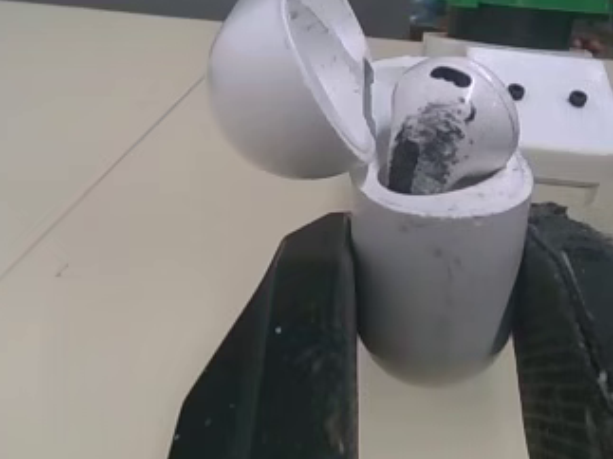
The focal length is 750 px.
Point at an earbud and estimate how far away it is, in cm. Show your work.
Location: (454, 137)
Opposite edges: (453, 59), (453, 190)
Span in the image = 190 - 59 = 131 px
Real span ~ 1.4 cm
Depth = focal length * real span / span in the image = 750 * 1.4 / 131 = 8.0 cm
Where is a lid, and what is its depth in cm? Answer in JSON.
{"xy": [289, 71], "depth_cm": 7.5}
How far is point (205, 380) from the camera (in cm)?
6.7
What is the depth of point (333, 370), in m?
0.064
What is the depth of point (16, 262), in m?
0.334
